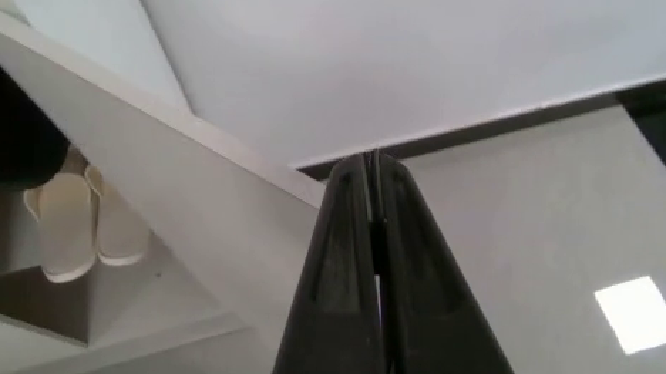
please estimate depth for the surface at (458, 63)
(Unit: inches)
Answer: about 35.4 inches
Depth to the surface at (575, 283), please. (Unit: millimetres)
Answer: about 979 millimetres
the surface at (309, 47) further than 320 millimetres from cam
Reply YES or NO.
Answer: YES
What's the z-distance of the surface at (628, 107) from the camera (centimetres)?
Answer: about 114.1 centimetres
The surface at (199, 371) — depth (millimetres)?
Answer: about 981 millimetres
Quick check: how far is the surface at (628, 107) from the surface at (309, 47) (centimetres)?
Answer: about 85.0 centimetres
